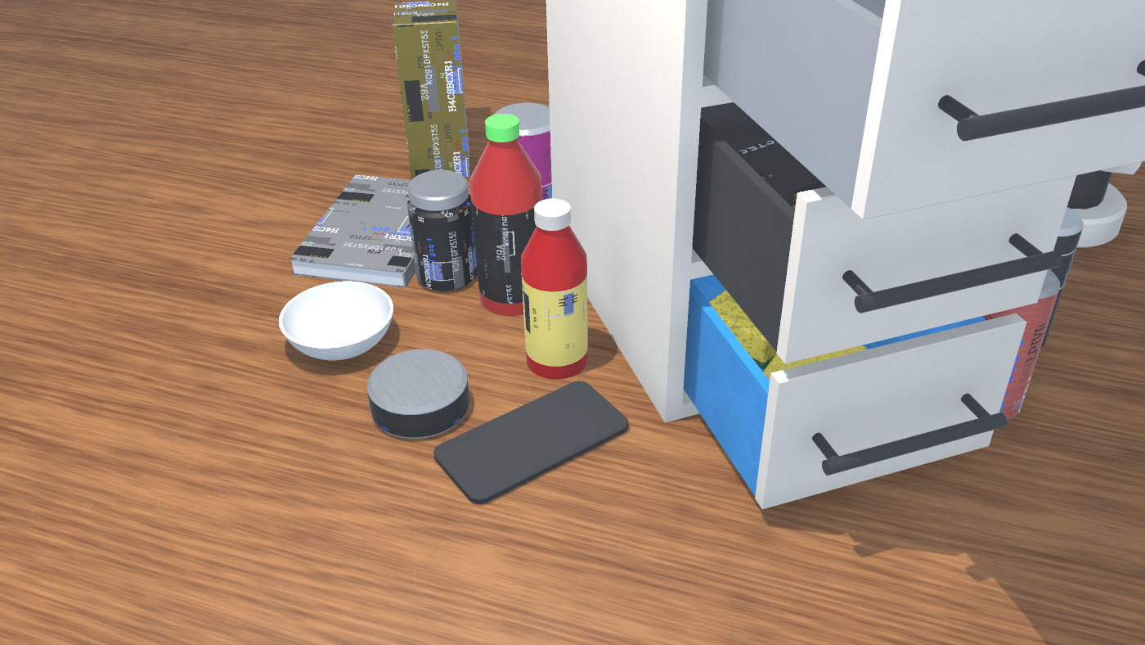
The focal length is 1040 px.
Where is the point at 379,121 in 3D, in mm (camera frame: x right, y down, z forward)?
(-252, -261, 1356)

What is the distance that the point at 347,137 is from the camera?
4.330 ft

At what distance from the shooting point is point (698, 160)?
2.506 ft

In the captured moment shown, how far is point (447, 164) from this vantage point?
1.22 m

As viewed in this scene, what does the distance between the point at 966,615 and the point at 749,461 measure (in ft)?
0.60

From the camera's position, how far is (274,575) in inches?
29.91

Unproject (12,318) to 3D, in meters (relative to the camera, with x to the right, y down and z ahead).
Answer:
(-0.548, -0.004, 1.019)

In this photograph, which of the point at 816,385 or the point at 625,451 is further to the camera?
the point at 625,451

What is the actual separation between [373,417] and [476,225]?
0.21m

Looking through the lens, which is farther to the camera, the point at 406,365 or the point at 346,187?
the point at 346,187

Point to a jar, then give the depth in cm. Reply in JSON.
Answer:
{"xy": [442, 230], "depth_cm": 99.5}

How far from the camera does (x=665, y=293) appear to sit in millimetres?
817

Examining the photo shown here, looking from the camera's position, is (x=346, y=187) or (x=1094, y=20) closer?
(x=1094, y=20)

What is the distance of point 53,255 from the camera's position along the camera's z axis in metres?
1.11

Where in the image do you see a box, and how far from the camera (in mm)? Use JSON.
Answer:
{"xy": [432, 86], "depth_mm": 1160}

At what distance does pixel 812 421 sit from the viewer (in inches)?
29.17

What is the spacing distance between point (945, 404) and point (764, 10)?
13.28 inches

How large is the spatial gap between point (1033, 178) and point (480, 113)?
891 mm

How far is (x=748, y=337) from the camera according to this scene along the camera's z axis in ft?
2.96
